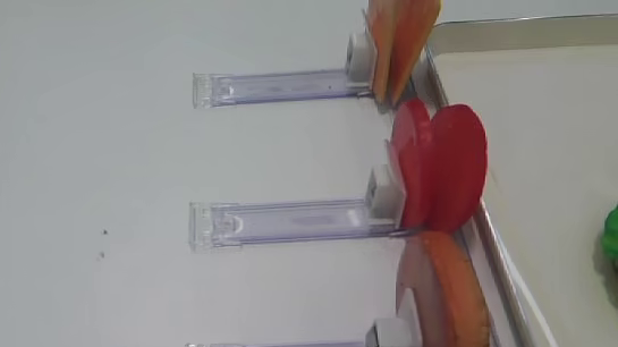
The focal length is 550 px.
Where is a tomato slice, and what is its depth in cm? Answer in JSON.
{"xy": [460, 138], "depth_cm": 33.1}
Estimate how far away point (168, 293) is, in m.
0.367
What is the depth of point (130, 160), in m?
0.441
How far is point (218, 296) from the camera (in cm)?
36.5
